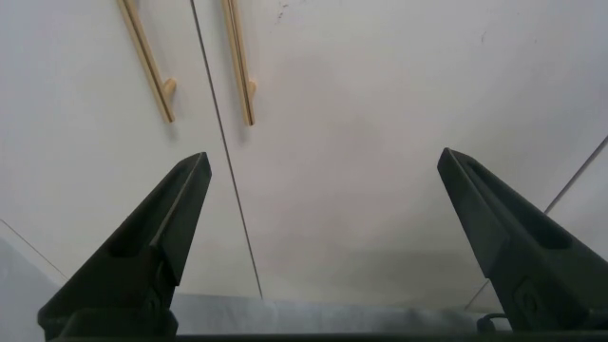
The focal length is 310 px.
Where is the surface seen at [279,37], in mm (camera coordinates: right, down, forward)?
(-20, -111, 252)

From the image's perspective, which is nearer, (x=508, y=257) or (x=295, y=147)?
(x=508, y=257)

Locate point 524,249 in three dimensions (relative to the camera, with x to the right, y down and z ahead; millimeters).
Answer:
(58, 20, 80)

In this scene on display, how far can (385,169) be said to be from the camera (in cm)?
35.5

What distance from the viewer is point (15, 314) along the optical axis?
0.553 metres

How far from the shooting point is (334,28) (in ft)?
0.804

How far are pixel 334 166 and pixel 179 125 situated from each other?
176 millimetres

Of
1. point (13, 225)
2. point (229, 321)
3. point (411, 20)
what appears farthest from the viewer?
point (229, 321)

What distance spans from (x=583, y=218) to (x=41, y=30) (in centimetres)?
64.2

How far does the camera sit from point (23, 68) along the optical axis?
281mm

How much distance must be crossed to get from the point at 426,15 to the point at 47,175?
18.43 inches

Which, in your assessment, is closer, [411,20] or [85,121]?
[411,20]

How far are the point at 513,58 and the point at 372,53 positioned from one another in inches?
4.68

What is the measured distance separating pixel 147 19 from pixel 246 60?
0.275 ft

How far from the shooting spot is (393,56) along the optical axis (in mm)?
259

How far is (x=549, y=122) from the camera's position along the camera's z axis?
0.983 ft

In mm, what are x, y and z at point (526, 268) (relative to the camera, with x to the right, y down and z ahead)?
(58, 25, 79)

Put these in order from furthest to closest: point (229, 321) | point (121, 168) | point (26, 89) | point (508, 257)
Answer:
point (229, 321) → point (121, 168) → point (26, 89) → point (508, 257)

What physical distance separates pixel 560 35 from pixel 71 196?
571 millimetres

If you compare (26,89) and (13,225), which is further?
(13,225)

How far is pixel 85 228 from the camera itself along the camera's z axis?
0.472 meters

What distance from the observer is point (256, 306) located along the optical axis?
76.6 cm

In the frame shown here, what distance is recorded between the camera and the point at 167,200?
99 millimetres
